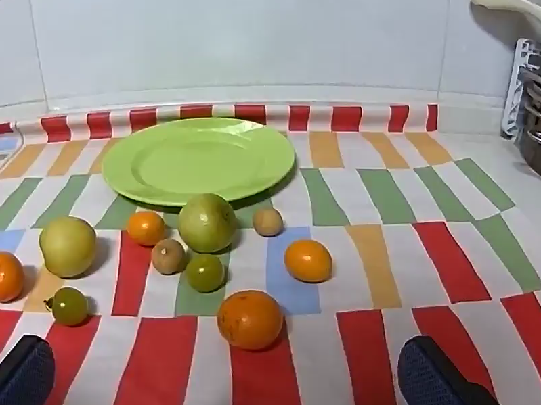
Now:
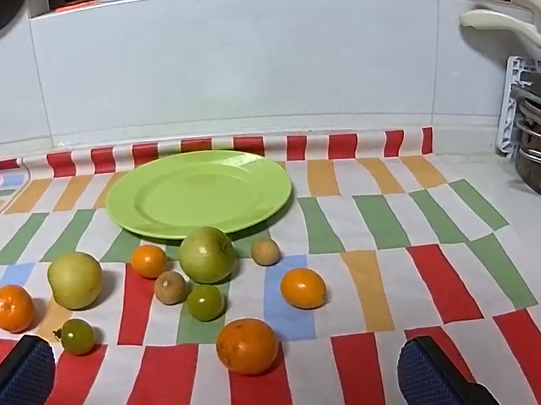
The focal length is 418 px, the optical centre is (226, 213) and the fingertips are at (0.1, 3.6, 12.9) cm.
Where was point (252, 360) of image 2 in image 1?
[255, 334]
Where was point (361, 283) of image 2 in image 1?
[367, 258]
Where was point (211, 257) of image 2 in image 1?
[212, 226]
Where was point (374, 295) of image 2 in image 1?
[381, 270]
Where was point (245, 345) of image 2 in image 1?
[248, 318]
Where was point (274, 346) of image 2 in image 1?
[278, 320]
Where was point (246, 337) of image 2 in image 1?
[249, 309]
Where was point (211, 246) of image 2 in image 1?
[212, 213]
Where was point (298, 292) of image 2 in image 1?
[302, 264]
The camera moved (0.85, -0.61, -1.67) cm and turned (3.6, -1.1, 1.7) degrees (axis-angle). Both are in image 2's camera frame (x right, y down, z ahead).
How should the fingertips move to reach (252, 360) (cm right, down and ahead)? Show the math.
Same point in image 1: (255, 334)
Lens distortion: small
With the camera's turn undone = (255, 334) rotated by (-3.6, 1.1, -1.7) degrees = (268, 362)
Parallax in x = 268 − 252 = 16 px
Pixels from centre = 268 − 226 = 42 px
Depth = (focal length × move right − pixels from centre × move ahead) ÷ parallax = (418 × 0.85 − 42 × (-1.67)) ÷ 16 = (355.3 − (-70.14)) ÷ 16 = 425.44 ÷ 16 = 26.6 cm
Right of the camera ≈ 1.7 cm
Down from the camera ≈ 9.8 cm
From the fingertips = (right, down, depth) − fingertips = (1.7, 9.8, 26.6) − (0.1, 3.6, 12.9) = (1.6, 6.2, 13.7) cm
Is that point where the fingertips would close? no
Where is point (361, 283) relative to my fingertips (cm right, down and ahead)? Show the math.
Same point in image 1: (367, 258)
Lens distortion: small
With the camera's turn undone = (367, 258) rotated by (-3.6, 1.1, -1.7) degrees = (379, 281)
Parallax in x = 379 − 361 = 18 px
Pixels from centre = 379 − 226 = 153 px
Depth = (focal length × move right − pixels from centre × move ahead) ÷ parallax = (418 × 0.85 − 153 × (-1.67)) ÷ 18 = (355.3 − (-255.51)) ÷ 18 = 610.81 ÷ 18 = 33.9 cm
Right of the camera ≈ 11.5 cm
Down from the camera ≈ 5.9 cm
From the fingertips = (right, down, depth) − fingertips = (11.5, 5.9, 33.9) − (0.1, 3.6, 12.9) = (11.4, 2.3, 21.0) cm
Is that point where the fingertips would close? no
